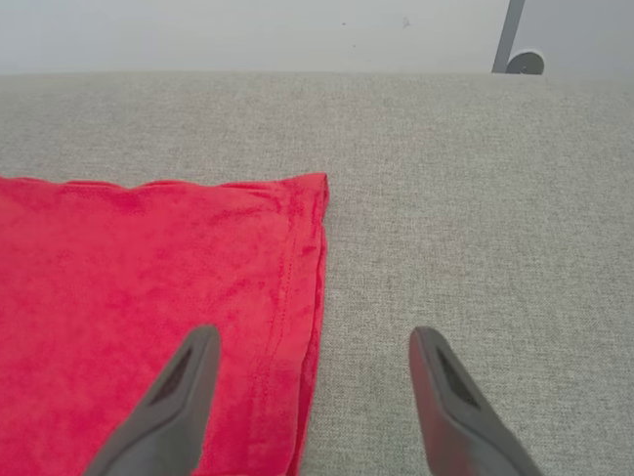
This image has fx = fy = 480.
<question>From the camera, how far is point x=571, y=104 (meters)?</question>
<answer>0.333m.</answer>
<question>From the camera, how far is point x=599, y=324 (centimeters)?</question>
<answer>20.9cm.</answer>
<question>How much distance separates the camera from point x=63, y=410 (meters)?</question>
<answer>0.181m.</answer>
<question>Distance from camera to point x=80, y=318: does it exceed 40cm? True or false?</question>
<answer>False.</answer>
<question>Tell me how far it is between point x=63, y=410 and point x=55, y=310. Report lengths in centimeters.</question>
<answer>4.9cm.</answer>
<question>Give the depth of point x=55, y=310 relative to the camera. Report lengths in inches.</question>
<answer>8.3in.</answer>
